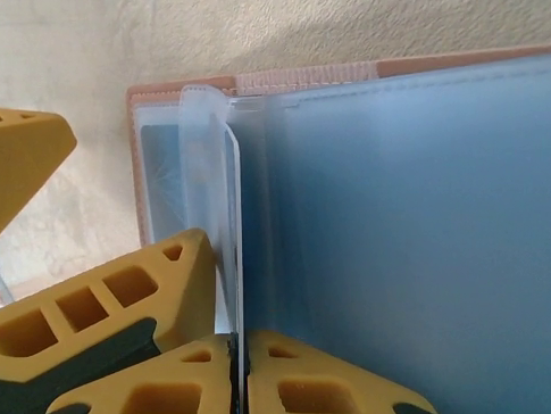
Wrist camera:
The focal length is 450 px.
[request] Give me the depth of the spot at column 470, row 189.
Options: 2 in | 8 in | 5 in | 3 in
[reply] 3 in
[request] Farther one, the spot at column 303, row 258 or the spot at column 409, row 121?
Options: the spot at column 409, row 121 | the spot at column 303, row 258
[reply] the spot at column 303, row 258
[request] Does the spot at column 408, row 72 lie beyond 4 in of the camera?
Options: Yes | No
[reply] No
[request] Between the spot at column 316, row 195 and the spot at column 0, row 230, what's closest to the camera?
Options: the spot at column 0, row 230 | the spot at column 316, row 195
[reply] the spot at column 316, row 195
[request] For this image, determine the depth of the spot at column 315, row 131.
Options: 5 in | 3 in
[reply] 3 in
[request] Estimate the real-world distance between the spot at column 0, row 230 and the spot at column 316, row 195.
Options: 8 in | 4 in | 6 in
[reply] 6 in
